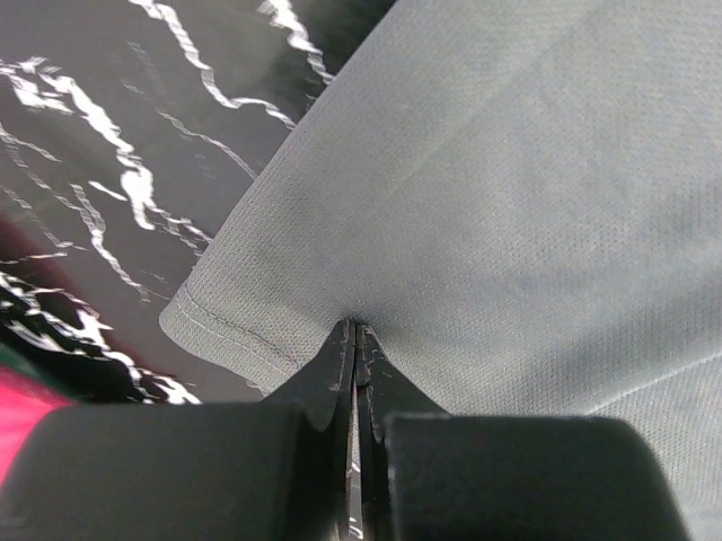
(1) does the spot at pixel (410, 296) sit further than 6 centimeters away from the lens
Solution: yep
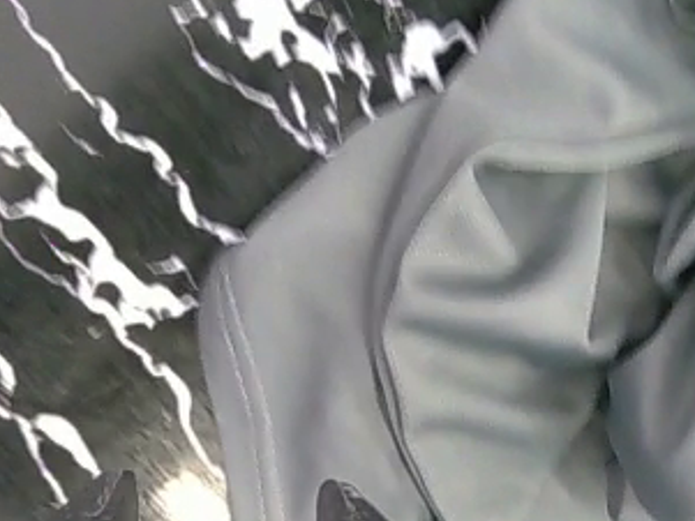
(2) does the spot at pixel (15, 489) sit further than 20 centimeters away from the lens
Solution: yep
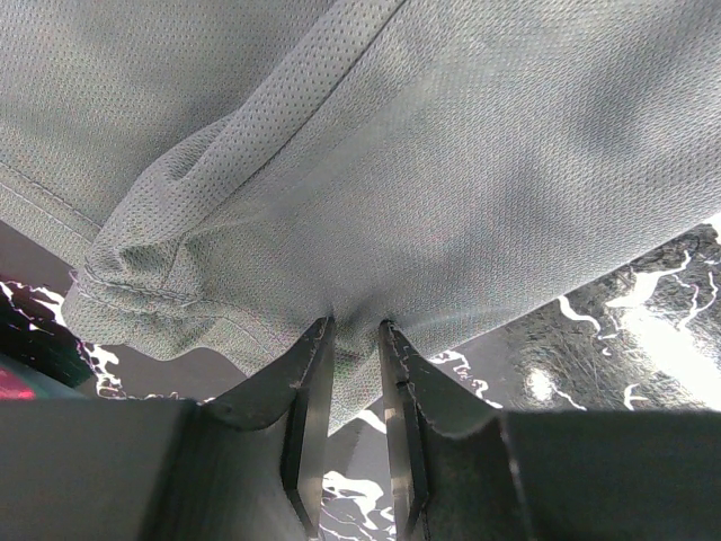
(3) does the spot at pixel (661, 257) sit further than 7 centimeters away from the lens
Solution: yep
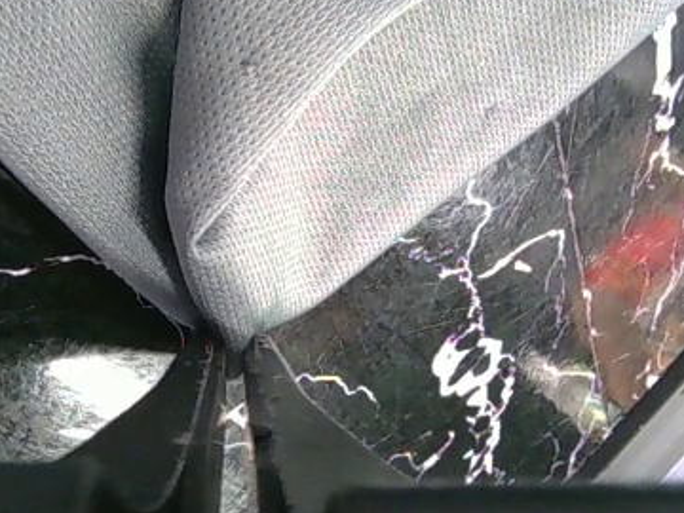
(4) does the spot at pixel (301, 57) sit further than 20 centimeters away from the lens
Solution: nope
